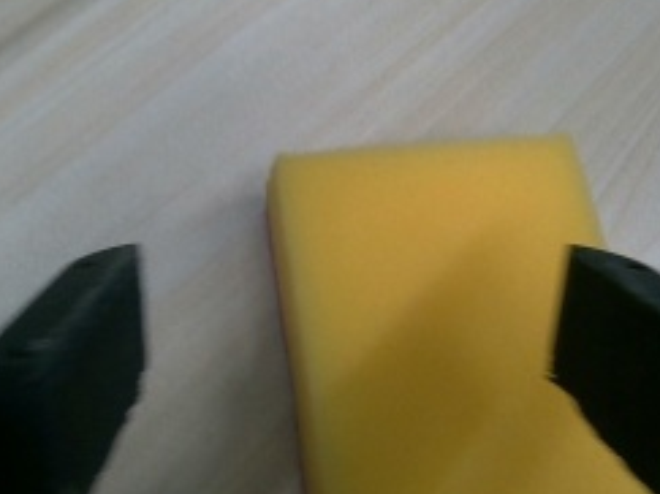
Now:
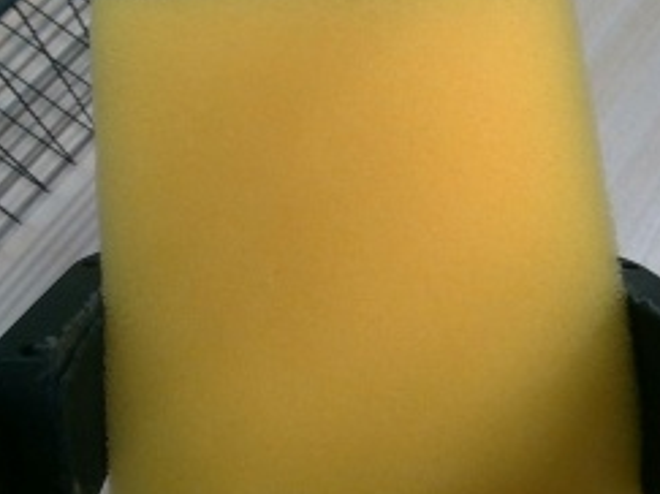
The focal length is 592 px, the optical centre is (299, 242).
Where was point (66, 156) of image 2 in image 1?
out of view
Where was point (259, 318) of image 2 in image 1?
out of view
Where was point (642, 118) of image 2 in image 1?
[625, 29]
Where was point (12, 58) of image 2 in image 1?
out of view
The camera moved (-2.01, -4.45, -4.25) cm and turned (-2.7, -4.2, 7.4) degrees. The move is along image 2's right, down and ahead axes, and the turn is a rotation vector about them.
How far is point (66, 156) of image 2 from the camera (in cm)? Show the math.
Match in image 1: out of view, so can't triangulate
Estimated depth ≈ 20.8 cm
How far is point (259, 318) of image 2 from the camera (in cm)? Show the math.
Match in image 1: out of view, so can't triangulate
Estimated depth ≈ 6.8 cm
